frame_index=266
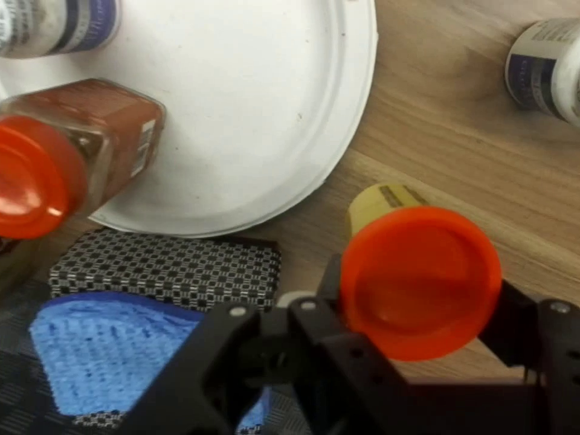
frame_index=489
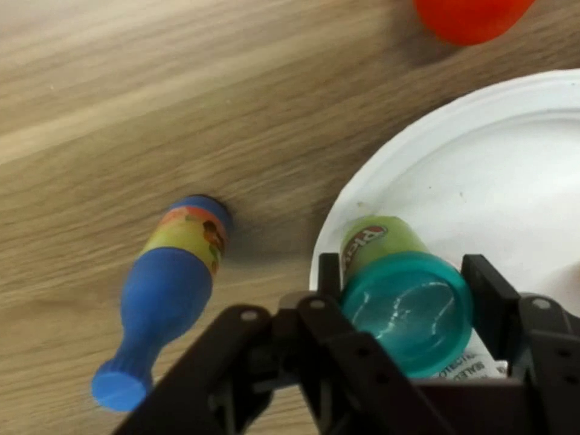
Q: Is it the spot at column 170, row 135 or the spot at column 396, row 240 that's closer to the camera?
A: the spot at column 396, row 240
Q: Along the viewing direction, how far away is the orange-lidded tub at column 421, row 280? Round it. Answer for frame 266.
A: 5 inches
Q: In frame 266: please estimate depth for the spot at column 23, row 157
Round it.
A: 6 inches
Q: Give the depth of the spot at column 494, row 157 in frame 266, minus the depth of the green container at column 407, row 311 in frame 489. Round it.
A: 4 inches
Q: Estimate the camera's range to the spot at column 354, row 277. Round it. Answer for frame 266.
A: 5 inches
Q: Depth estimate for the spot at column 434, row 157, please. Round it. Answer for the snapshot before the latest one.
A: 10 inches
